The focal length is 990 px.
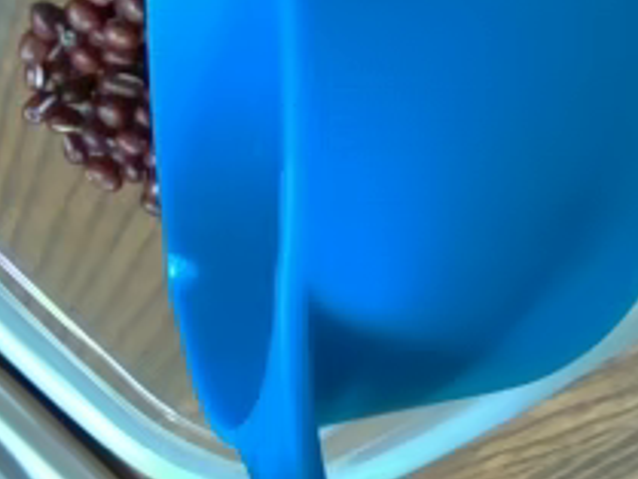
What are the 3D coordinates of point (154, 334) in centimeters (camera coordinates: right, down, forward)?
(-4.9, 2.8, 30.2)

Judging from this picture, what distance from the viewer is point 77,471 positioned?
13.55 inches

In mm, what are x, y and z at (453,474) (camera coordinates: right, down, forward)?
(37, 64, 270)

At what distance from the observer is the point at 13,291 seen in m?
0.19

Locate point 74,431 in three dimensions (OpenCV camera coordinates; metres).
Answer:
(-0.086, 0.068, 0.355)

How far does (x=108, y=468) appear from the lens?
14.07 inches

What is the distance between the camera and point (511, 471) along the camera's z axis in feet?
0.85

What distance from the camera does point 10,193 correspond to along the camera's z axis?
29.7cm

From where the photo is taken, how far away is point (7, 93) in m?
0.27

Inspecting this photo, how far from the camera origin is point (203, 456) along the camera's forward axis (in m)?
0.19

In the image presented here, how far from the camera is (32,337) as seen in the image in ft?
0.63

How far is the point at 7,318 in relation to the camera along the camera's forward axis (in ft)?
0.63
